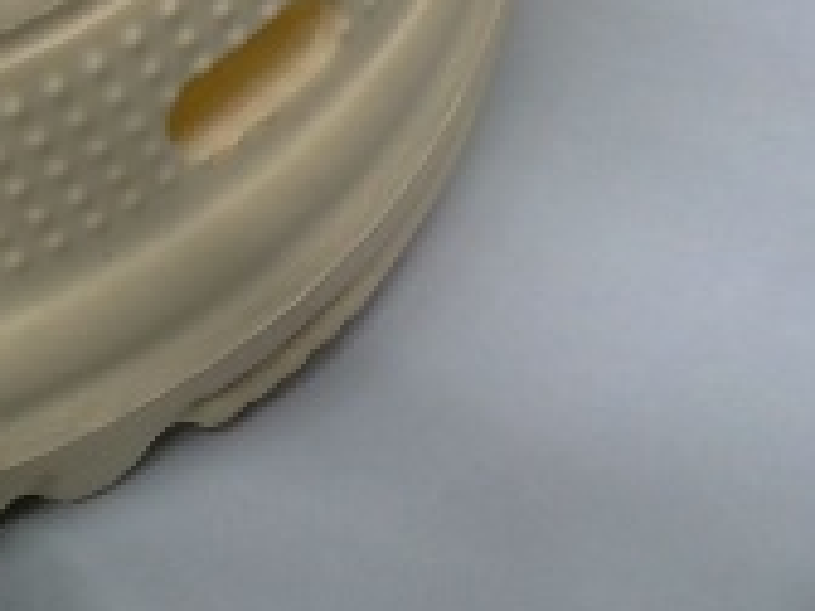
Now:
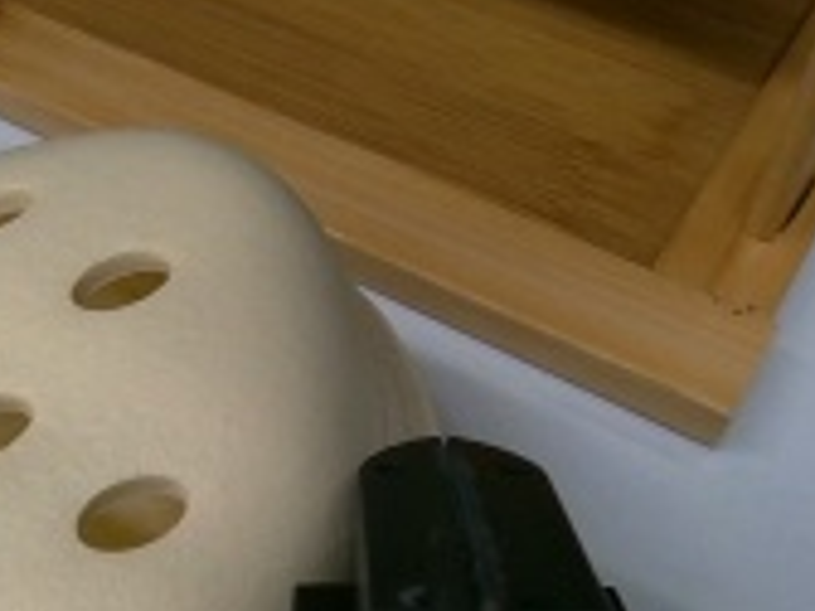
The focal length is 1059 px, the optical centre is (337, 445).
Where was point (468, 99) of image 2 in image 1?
out of view
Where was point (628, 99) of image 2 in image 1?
out of view
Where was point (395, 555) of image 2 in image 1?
on the gripper
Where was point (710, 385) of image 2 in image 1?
out of view
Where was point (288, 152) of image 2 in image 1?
out of view
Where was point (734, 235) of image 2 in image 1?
out of view
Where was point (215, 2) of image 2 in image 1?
out of view
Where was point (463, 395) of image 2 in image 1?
out of view
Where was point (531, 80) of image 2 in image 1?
out of view
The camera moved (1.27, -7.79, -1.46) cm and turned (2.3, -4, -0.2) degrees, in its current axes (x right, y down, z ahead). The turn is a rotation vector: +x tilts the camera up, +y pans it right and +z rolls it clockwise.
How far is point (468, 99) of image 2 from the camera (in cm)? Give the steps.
Same point in image 1: out of view, so can't triangulate
Estimated depth ~ 19.8 cm
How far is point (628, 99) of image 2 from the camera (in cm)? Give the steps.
Same point in image 1: out of view, so can't triangulate
Estimated depth ~ 19.5 cm
